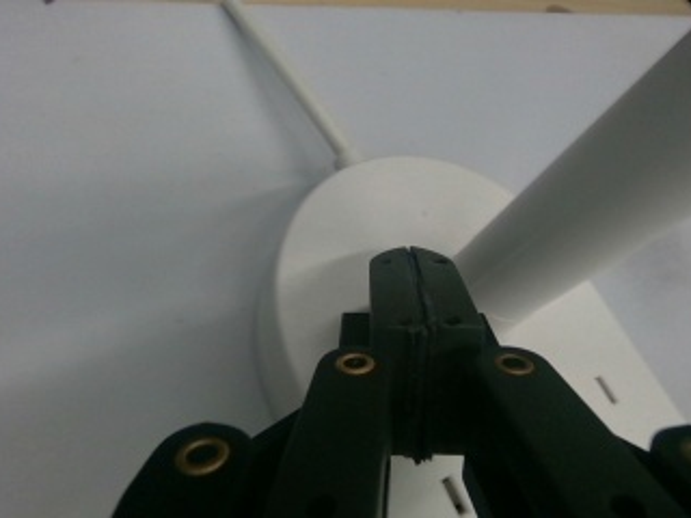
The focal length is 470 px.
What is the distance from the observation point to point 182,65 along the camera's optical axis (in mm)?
173

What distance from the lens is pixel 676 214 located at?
0.234 ft

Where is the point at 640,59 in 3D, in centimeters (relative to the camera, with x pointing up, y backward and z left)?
(13.5, -30.7, -19.9)

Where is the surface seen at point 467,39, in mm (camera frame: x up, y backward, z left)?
(117, -246, -65)

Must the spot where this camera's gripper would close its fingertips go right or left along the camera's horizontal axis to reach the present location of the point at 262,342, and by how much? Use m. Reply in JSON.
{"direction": "left", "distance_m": 0.035}

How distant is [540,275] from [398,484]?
0.05 meters

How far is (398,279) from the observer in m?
0.09

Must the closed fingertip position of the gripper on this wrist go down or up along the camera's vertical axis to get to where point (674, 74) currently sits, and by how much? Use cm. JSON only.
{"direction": "up", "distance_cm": 3.3}

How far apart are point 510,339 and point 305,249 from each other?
0.189 ft

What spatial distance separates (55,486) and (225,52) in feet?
0.50

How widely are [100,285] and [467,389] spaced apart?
0.10 m

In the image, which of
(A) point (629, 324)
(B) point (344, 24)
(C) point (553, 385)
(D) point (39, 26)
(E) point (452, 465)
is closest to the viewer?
(C) point (553, 385)

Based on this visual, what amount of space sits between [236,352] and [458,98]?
0.522 feet

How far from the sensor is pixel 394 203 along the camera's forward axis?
13.2cm

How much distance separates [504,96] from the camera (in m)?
0.23

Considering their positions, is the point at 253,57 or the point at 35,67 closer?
the point at 35,67

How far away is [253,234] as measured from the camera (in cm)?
15.0

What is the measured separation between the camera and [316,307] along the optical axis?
4.32 inches

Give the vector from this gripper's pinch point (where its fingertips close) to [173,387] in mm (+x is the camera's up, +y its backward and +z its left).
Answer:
(-25, -8, 58)

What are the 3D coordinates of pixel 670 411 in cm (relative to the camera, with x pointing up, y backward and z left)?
(-4.4, -12.9, -9.3)

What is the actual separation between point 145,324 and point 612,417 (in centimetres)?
12.6

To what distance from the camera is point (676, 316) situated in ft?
0.65

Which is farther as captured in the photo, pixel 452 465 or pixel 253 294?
pixel 253 294

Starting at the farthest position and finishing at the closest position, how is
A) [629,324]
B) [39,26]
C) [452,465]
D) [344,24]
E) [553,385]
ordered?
[344,24] → [629,324] → [39,26] → [452,465] → [553,385]

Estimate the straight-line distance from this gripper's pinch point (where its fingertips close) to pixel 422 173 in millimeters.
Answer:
45

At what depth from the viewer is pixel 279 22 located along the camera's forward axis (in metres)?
0.20
